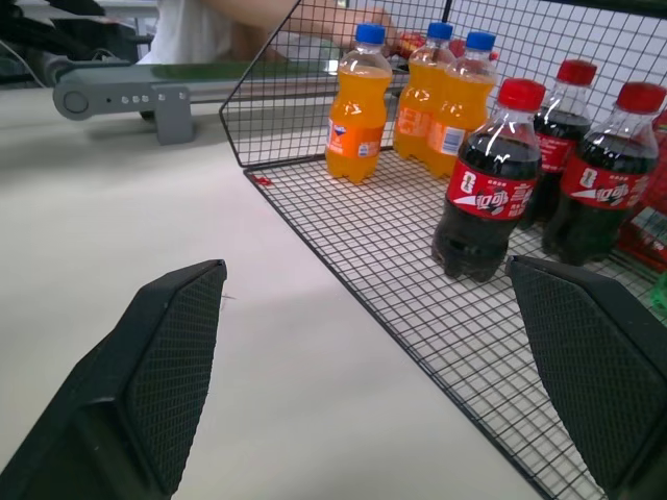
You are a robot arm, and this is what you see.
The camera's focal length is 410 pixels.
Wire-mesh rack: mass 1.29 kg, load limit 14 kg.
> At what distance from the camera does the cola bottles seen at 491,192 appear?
32.4 centimeters
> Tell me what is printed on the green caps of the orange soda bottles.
The caps on the orange soda bottles are blue, not green, and no printing can be made out on them.
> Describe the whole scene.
Two dark gripper fingers frame a pale tabletop with a black wire-mesh rack on the right. Bottles of orange soda and dark cola stand on the mesh. Behind them are a grey piece of equipment with a green surface and part of a person.
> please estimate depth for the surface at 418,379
26.0 centimeters
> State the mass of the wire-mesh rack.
The wire-mesh rack has a mass of 1.29 kg.
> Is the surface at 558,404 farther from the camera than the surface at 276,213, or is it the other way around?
The surface at 276,213
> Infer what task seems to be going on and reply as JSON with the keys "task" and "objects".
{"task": "picking or placing drink bottles at a wire-mesh rack", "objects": ["drink bottles", "wire-mesh rack", "gripper"]}
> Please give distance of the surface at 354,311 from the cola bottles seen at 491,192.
14.4 centimeters
